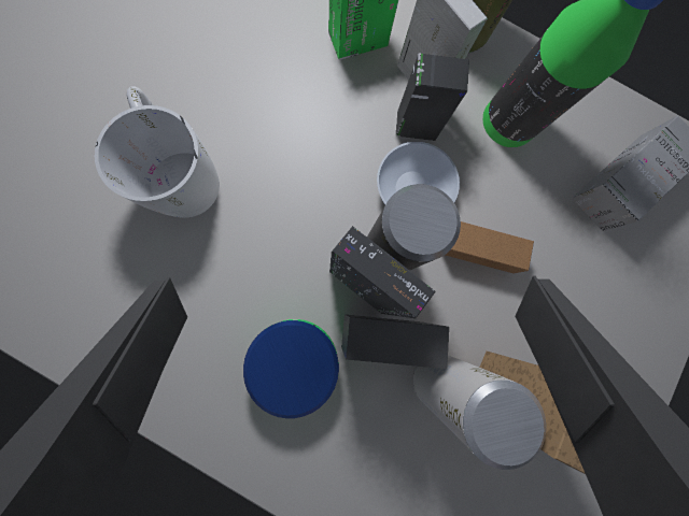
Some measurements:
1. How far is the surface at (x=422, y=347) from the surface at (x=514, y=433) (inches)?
Approximately 3.2 inches
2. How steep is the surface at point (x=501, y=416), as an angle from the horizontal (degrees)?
Approximately 0°
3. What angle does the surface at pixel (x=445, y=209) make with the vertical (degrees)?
Approximately 89°
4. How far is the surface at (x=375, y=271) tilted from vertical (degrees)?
Approximately 90°
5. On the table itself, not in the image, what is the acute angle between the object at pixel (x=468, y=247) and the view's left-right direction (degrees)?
Approximately 15°
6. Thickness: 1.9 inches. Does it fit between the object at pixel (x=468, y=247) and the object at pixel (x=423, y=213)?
No
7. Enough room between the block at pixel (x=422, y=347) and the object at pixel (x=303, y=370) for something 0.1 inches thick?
Yes
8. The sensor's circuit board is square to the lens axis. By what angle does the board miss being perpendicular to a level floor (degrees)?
Approximately 82°
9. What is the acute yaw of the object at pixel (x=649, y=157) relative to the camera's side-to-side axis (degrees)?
Approximately 41°
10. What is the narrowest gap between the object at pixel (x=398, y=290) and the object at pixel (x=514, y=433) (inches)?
Approximately 2.3 inches
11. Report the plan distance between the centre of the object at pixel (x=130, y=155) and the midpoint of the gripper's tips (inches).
Approximately 7.6 inches
